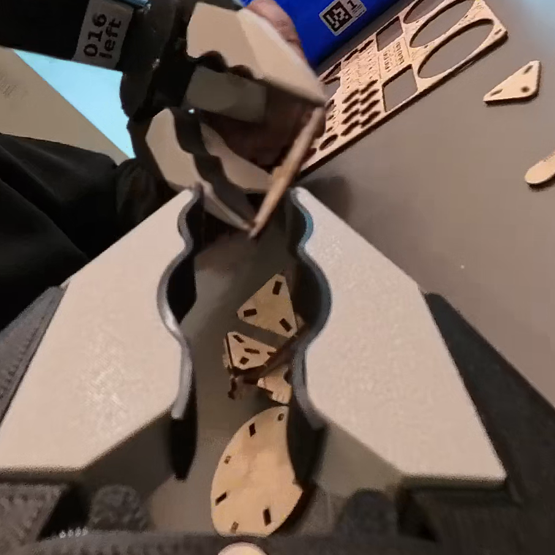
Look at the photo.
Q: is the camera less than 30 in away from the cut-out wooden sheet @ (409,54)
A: yes
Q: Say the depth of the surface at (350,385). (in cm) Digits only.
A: 7.8
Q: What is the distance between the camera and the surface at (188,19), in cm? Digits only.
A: 23.1
